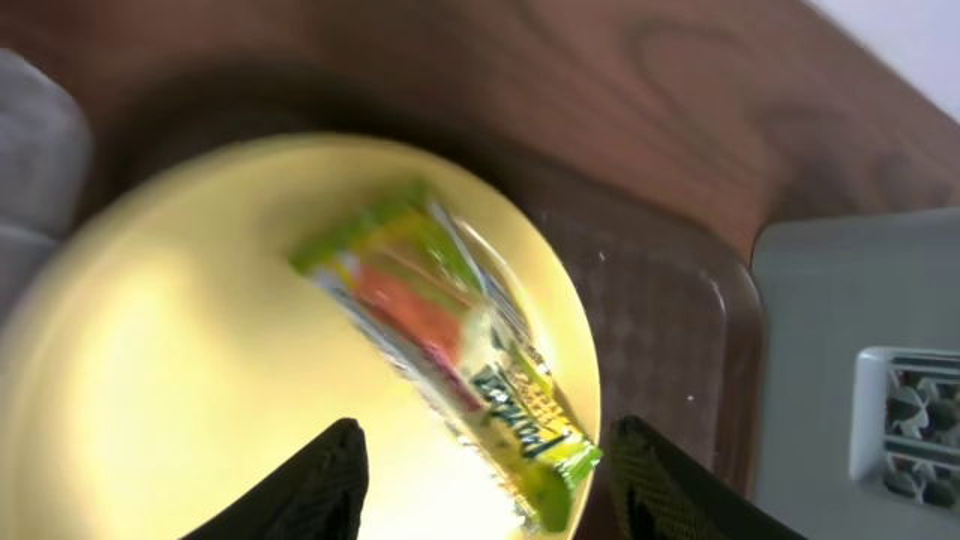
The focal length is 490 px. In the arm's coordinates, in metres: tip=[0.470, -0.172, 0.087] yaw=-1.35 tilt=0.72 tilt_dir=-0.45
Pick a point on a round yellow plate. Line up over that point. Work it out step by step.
Round yellow plate: pixel (165, 330)
Where the gripper would land: (362, 385)
Offset right in the image: about -0.060 m
Offset up in the image: about 0.020 m
Image right, in the arm's axes = (cos(yaw), sin(yaw)) = (cos(-1.35), sin(-1.35)) = (0.219, -0.976)
Image up, in the arm's axes = (-sin(yaw), cos(yaw)) = (0.976, 0.219)
Move = offset right * image right + offset up * image up = -0.060 * (0.219, -0.976) + 0.020 * (0.976, 0.219) = (0.006, 0.063) m
Goal = tip + move = (0.470, -0.172) + (0.006, 0.063) = (0.476, -0.109) m
Length of the move = sqrt(0.006^2 + 0.063^2) = 0.063 m
Lined up before moving (within 0.02 m)? 0.063 >= 0.02, so no
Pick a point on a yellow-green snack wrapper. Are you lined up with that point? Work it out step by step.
Yellow-green snack wrapper: pixel (449, 353)
Where the gripper would land: (362, 385)
Offset right in the image: about 0.027 m
Offset up in the image: about 0.011 m
Image right, in the arm's axes = (cos(yaw), sin(yaw)) = (cos(-1.35), sin(-1.35)) = (0.219, -0.976)
Image up, in the arm's axes = (-sin(yaw), cos(yaw)) = (0.976, 0.219)
Move = offset right * image right + offset up * image up = 0.027 * (0.219, -0.976) + 0.011 * (0.976, 0.219) = (0.017, -0.024) m
Goal = tip + move = (0.470, -0.172) + (0.017, -0.024) = (0.487, -0.196) m
Length of the move = sqrt(0.017^2 + (-0.024)^2) = 0.029 m
Lined up (within 0.02 m)? 0.029 >= 0.02, so no
